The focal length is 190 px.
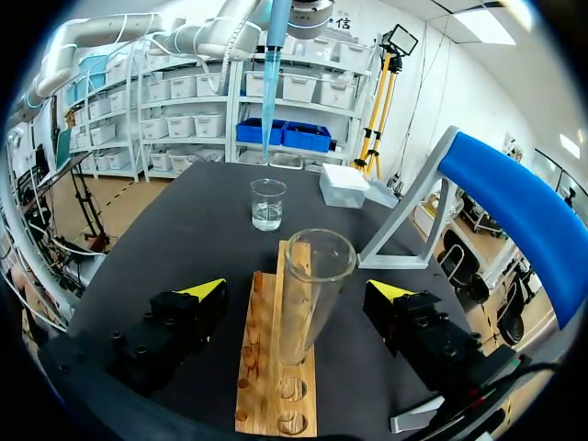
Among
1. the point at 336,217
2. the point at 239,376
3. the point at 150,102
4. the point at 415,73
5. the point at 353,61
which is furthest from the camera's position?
the point at 415,73

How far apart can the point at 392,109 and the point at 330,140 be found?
1.110 m

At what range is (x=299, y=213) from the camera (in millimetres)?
435

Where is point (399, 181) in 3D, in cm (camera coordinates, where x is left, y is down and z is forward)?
(-138.5, -45.7, 236.9)

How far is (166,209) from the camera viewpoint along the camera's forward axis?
371 millimetres

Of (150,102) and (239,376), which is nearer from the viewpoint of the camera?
(239,376)

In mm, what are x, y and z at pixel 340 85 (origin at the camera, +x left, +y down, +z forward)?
(-347, -1052, 1302)

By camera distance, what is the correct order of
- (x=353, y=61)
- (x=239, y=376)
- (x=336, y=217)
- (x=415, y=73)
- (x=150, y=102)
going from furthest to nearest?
(x=415, y=73), (x=150, y=102), (x=353, y=61), (x=336, y=217), (x=239, y=376)

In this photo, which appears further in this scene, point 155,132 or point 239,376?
point 155,132

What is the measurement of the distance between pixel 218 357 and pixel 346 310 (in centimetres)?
18.8

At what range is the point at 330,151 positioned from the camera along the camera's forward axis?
1745 mm

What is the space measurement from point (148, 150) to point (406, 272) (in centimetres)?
268.3

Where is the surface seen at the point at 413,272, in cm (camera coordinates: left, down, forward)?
(-23.0, 11.4, 32.3)

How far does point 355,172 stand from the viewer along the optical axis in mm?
528

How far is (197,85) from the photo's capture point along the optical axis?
1.345 meters

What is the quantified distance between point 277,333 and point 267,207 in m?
0.228

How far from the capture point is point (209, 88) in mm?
1374

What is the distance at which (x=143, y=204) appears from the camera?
59.21 inches

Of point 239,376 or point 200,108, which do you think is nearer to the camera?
point 239,376

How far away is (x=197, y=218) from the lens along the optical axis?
0.367m

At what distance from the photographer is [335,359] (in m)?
0.187

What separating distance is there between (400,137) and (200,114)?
2.369 meters

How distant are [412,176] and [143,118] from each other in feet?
12.170
